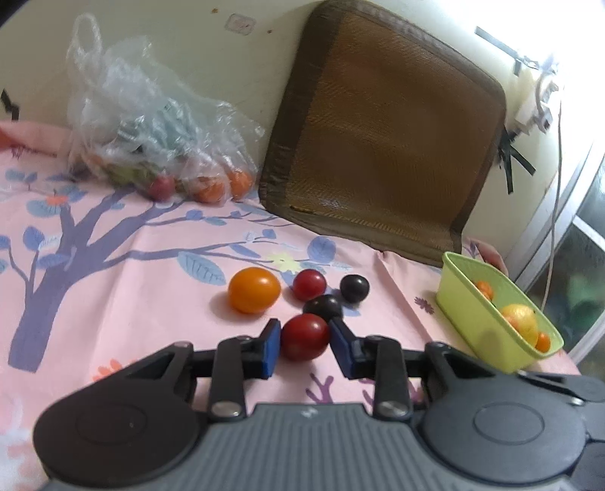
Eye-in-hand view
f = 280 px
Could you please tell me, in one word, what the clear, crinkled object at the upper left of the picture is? Bag
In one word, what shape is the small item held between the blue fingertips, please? Round
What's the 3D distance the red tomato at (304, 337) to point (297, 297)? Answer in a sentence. Going straight from the red tomato at (304, 337) to point (297, 297) covers 72 mm.
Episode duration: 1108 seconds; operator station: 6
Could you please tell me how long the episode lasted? 1108 seconds
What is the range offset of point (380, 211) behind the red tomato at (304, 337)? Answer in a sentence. Along the optical axis, point (380, 211) is offset behind the red tomato at (304, 337) by 278 mm.
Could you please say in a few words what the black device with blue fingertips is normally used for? Gripping and picking up objects
